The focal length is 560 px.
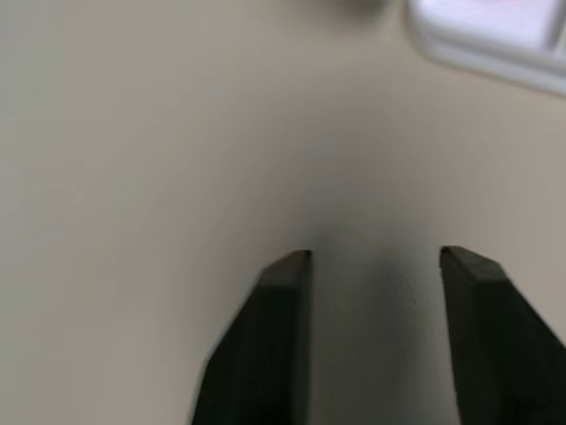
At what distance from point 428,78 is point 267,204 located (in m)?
0.07

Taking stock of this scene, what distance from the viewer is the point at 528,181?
162mm

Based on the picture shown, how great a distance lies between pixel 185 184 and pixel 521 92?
11.1cm

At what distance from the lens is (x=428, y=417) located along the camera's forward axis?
0.16 m

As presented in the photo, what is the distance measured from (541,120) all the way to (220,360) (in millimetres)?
127

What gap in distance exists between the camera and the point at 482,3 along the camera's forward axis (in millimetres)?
172

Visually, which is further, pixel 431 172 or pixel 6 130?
pixel 6 130

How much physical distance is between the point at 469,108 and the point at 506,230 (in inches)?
1.57

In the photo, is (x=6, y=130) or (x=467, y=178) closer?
(x=467, y=178)

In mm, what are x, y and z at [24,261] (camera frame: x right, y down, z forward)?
(-88, 17, 199)

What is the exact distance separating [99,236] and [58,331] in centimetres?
3.5

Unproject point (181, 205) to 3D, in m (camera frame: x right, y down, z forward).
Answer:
(-0.033, -0.002, 0.187)

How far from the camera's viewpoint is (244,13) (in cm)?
19.3

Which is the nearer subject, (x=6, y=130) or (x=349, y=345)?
(x=349, y=345)

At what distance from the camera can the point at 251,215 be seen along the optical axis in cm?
18.1

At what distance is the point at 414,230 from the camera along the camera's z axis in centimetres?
16.8

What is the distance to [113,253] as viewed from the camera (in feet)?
0.63

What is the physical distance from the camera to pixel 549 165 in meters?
0.16

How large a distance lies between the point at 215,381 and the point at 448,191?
0.355 feet

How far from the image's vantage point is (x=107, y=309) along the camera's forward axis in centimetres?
18.8

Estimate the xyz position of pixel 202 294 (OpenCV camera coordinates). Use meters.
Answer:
(-0.026, 0.026, 0.181)
